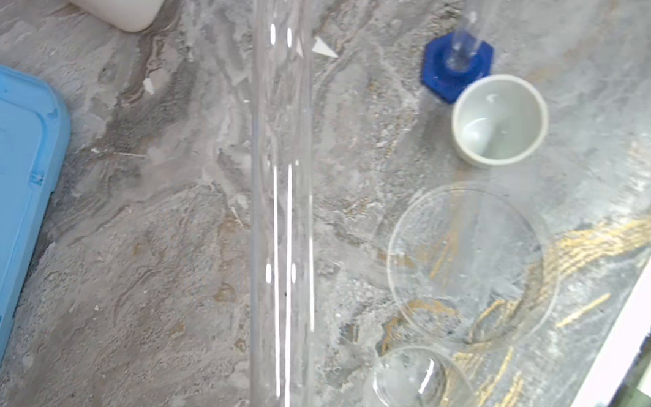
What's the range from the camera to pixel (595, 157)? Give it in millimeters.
255 millimeters
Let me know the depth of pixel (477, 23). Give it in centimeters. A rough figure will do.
27 centimeters
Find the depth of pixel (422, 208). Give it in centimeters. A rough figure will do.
26 centimeters
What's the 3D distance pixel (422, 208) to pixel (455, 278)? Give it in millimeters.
44 millimeters
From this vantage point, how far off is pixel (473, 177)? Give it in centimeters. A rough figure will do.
26 centimeters
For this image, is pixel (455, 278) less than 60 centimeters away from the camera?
yep
